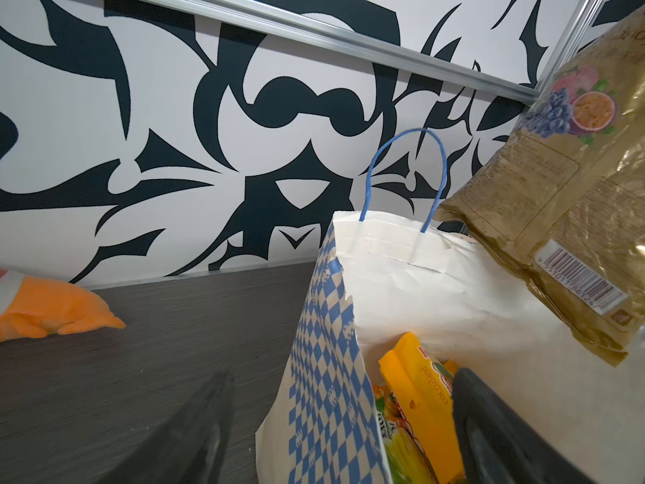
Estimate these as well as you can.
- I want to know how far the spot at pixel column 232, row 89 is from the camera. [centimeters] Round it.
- 41 centimeters.
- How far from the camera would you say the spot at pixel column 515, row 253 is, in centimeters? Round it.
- 23 centimeters.
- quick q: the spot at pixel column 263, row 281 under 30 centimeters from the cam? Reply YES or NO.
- NO.
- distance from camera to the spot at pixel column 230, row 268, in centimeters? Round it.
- 59 centimeters.
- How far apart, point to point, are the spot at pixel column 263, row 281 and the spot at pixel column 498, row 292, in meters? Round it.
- 0.40 meters.
